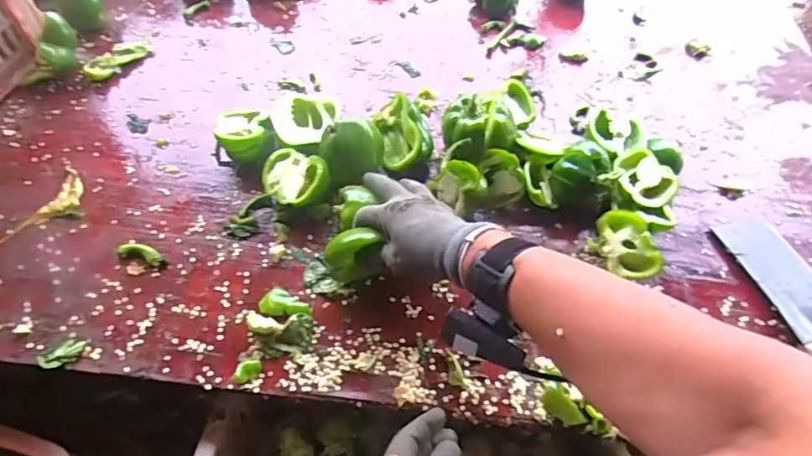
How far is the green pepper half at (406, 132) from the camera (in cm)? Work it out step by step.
Endpoints: (392, 97), (413, 168)
Actual size ≈ 8.5 cm
Size in pixels = √((413 − 392)² + (168 − 97)²) = 74 px
Focal length ≈ 500 px
Distance from the camera = focal length × actual size ÷ size in pixels = 500 × 8.5 ÷ 74 = 57.4 cm
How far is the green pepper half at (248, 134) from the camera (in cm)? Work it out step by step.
Endpoints: (214, 137), (275, 137)
Actual size ≈ 6.9 cm
Size in pixels = 275 − 214 = 61 px
Distance from the camera = focal length × actual size ÷ size in pixels = 500 × 6.9 ÷ 61 = 56.6 cm
